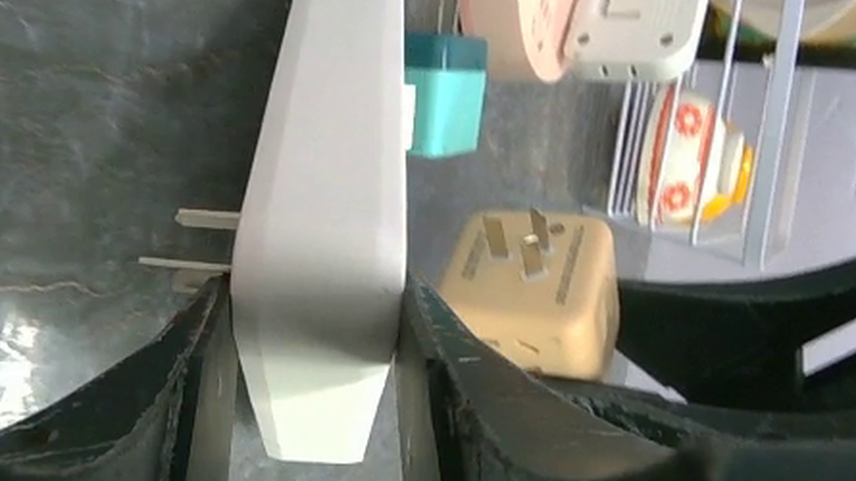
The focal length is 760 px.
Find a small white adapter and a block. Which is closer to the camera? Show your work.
Small white adapter: at (637, 14), depth ≈ 33.9 cm
Block: at (320, 202), depth ≈ 14.7 cm
Compare the depths: 14.7 < 33.9
Closer: block
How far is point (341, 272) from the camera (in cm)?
14.0
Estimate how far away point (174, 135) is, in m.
0.200
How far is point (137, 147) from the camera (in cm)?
19.1
